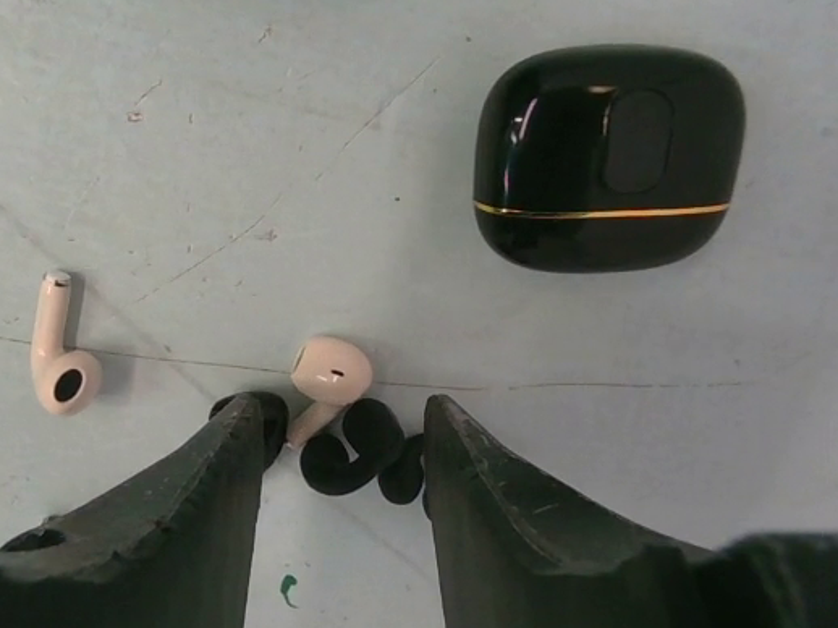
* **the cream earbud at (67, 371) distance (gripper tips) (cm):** 5.8
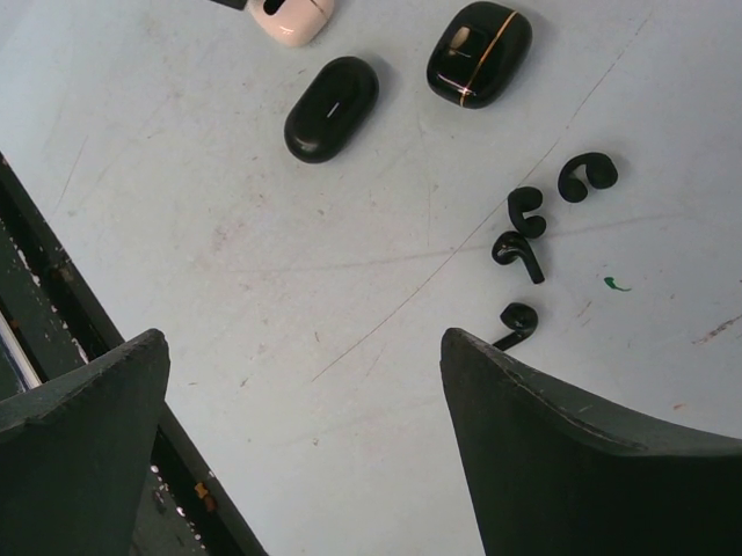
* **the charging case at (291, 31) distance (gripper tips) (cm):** 22.7
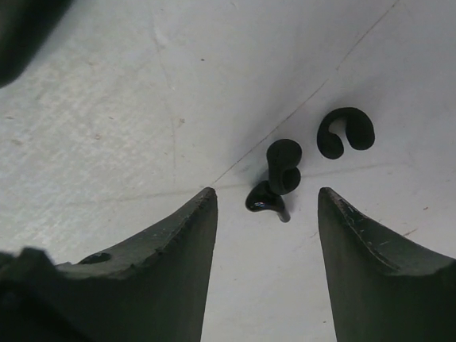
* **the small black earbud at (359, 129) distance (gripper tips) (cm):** 5.2
